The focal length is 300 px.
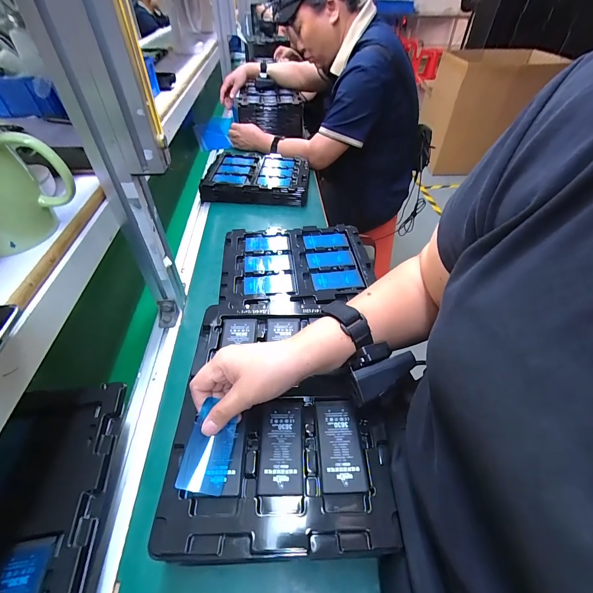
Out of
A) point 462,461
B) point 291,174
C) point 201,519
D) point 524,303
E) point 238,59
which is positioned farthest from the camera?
point 238,59

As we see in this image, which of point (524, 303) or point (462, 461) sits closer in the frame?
point (524, 303)

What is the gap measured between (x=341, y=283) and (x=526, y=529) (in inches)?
16.89

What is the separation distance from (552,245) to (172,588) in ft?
1.42

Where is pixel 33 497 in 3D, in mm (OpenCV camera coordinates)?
(-255, 195, 295)

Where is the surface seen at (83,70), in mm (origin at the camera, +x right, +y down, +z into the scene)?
(-204, -217, 291)

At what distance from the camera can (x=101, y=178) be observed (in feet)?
1.21

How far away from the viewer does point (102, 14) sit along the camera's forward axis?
10.50 inches

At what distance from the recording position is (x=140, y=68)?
0.30 meters

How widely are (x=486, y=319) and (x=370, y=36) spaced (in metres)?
0.95

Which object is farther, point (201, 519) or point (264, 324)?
point (264, 324)

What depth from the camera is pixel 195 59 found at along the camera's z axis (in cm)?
98.7

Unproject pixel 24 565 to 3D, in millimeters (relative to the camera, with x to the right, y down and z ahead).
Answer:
(-231, 229, 258)

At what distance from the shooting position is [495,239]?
0.569ft

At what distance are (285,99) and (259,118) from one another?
0.12 metres

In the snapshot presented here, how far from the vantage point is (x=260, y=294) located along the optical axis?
518 mm

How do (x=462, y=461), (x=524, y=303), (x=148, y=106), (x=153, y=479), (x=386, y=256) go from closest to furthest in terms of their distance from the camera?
(x=524, y=303), (x=462, y=461), (x=148, y=106), (x=153, y=479), (x=386, y=256)

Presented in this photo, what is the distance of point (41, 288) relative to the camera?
0.899 feet

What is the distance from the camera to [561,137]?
15.4cm

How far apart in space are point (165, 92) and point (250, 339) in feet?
2.07

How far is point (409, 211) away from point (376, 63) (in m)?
0.55

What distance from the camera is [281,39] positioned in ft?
5.01

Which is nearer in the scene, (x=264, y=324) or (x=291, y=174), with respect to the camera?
(x=264, y=324)
